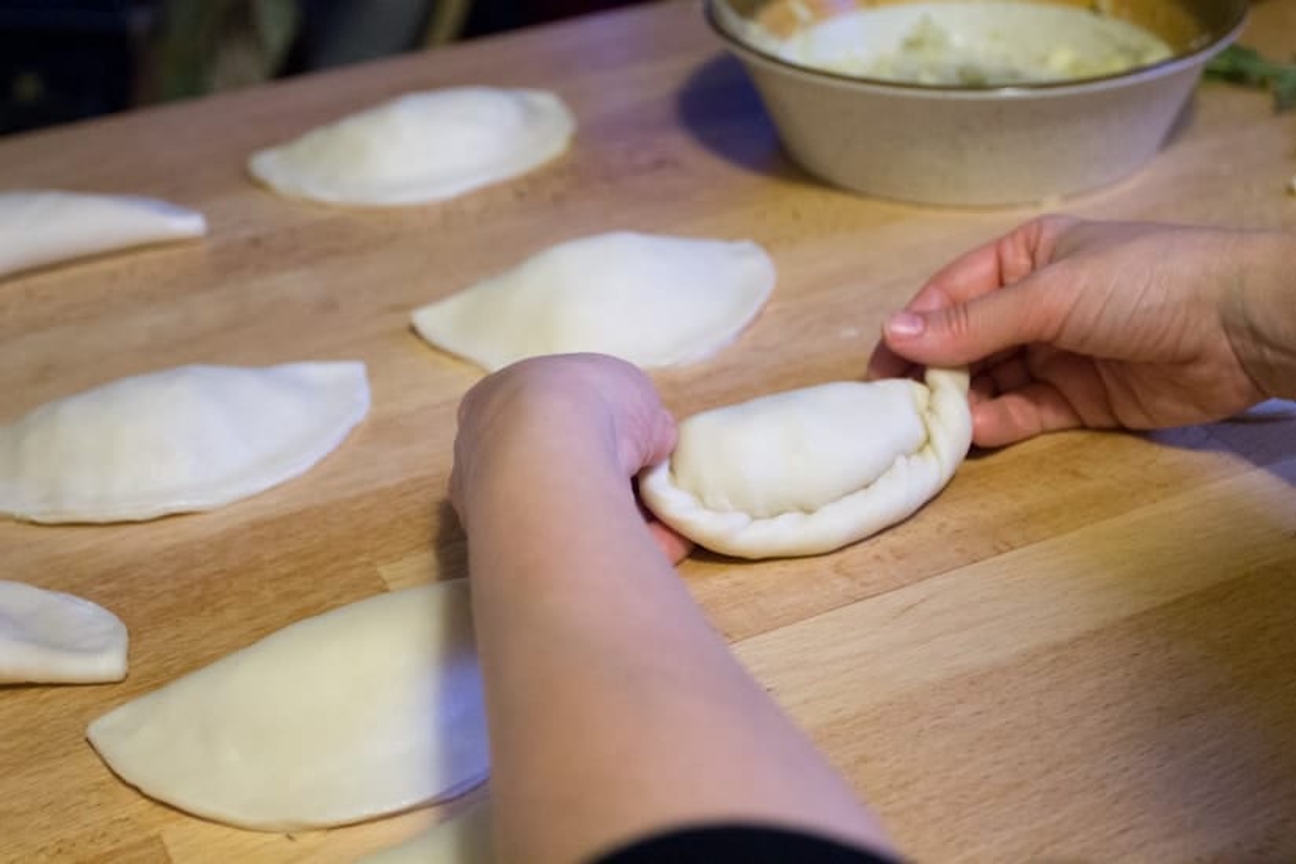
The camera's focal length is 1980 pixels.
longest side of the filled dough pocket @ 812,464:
11 cm
